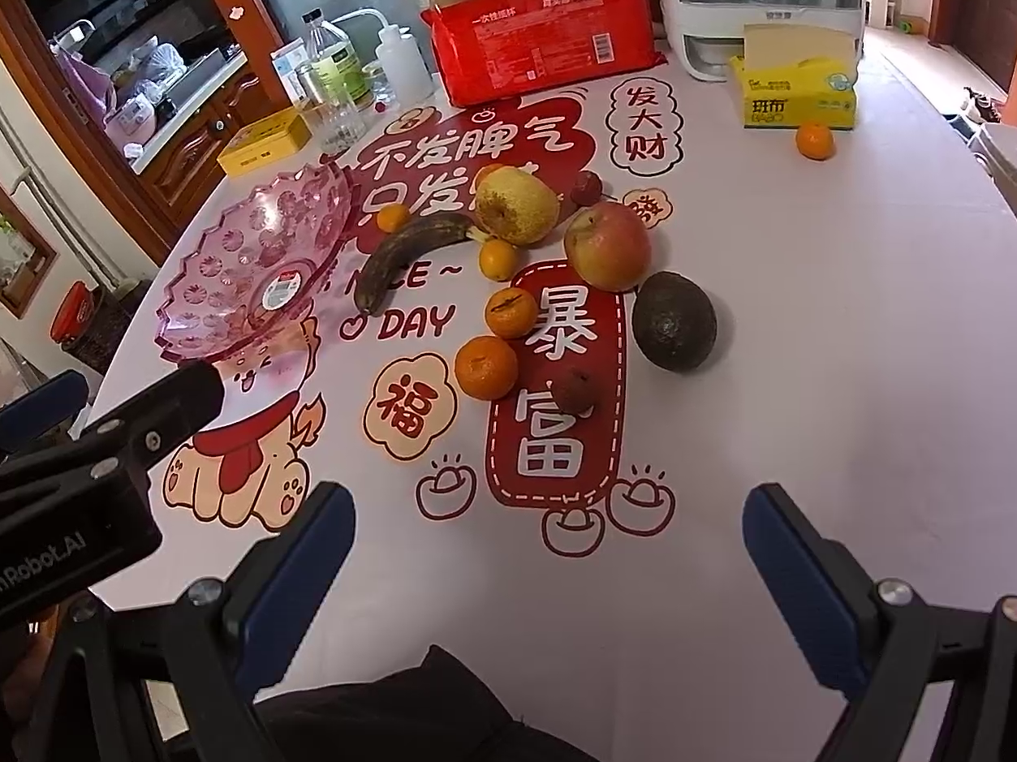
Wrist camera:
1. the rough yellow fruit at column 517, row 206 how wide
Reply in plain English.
The rough yellow fruit at column 517, row 206 is roughly 73 millimetres across.
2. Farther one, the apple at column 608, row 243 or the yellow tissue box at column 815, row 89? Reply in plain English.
Of the apple at column 608, row 243 and the yellow tissue box at column 815, row 89, the more remote from the camera is the yellow tissue box.
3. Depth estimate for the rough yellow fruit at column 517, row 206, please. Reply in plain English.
The picture puts the rough yellow fruit at column 517, row 206 at a depth of 393 millimetres.
